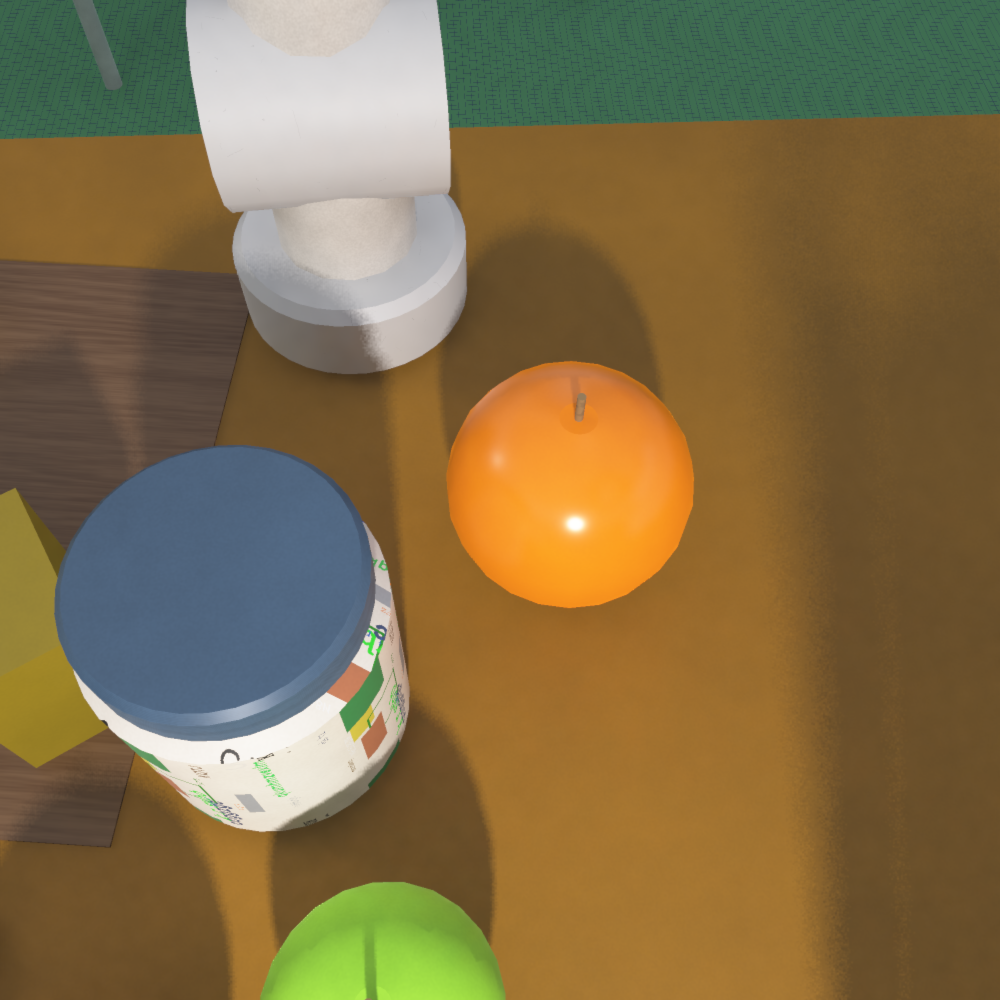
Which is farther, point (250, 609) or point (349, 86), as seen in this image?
point (349, 86)

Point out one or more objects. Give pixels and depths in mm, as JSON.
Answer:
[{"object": "jar", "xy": [238, 634], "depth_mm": 211}]

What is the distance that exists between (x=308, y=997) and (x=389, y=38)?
25.4 cm

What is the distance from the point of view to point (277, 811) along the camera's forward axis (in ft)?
0.845

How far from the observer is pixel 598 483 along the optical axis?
266 mm

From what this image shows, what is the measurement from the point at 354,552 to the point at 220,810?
90mm

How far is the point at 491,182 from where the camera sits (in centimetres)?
42.5

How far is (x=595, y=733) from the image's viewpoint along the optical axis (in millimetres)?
298

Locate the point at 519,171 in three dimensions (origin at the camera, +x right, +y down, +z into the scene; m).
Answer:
(0.009, -0.147, 0.429)

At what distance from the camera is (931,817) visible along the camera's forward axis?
0.287 meters

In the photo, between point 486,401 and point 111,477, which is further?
point 111,477

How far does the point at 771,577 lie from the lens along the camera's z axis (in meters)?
0.327

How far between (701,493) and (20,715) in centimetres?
22.8

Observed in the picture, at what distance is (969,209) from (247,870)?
393mm

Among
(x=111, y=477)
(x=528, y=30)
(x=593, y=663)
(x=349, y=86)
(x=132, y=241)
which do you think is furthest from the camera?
(x=528, y=30)

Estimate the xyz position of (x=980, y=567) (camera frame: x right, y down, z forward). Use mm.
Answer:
(166, 23, 330)

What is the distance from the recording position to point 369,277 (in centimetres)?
34.6

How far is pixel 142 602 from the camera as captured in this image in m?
0.214
